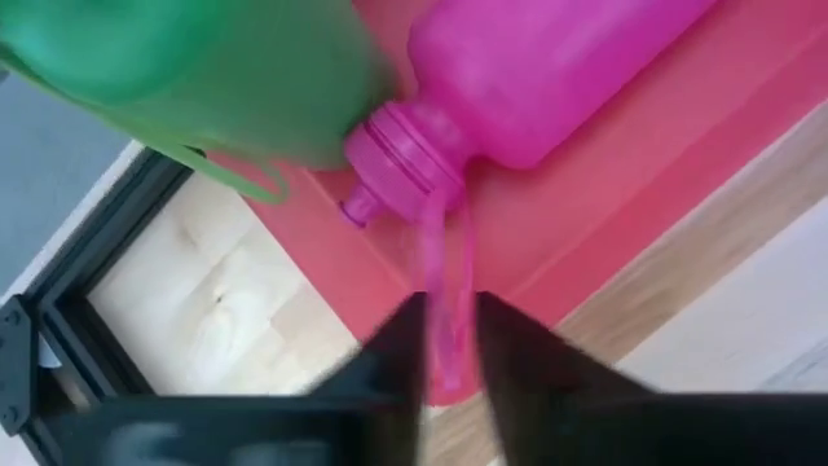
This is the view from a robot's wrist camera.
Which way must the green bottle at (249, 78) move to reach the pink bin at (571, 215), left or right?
right

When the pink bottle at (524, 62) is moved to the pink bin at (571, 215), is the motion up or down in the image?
down

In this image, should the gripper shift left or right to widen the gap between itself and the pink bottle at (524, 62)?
left

